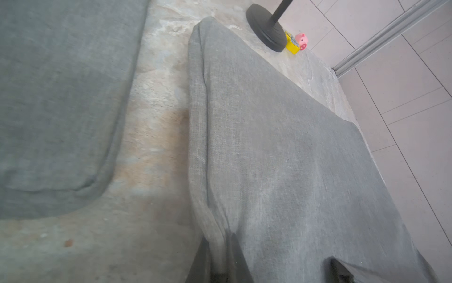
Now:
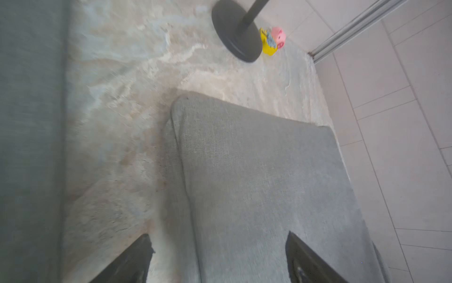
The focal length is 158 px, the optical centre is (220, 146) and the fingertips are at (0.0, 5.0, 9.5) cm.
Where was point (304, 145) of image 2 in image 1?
[326, 117]
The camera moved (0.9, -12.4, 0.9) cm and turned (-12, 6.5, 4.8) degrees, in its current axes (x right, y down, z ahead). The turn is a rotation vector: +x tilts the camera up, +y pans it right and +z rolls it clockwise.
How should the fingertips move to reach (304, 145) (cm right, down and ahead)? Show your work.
Same point in image 1: (326, 117)
Lens distortion: small
Without the rotation = (326, 117) rotated by (12, -6.5, -4.8) degrees = (304, 76)
Shift in y = 76 - 145 = -69 px
Pixels from centre = 76 - 146 = -70 px
Depth = (focal length * move down - pixels from centre * move ahead) / shift = (158 * (-12.4) - (-70) * 0.9) / (-69) = (-1959.2 - (-63)) / (-69) = -1896.2 / (-69) = 27.5 cm
Right of the camera = (x - centre x) * depth / focal length = (304 - 220) * 27.5 / 158 = 14.6 cm
Down from the camera = (y - centre y) * depth / focal length = (145 - 146) * 27.5 / 158 = -0.2 cm
From the fingertips = (right, down, depth) - fingertips = (14.6, -0.2, 27.5) - (0.0, 5.0, 9.5) = (14.6, -5.2, 18.0) cm
Between the fingers? no
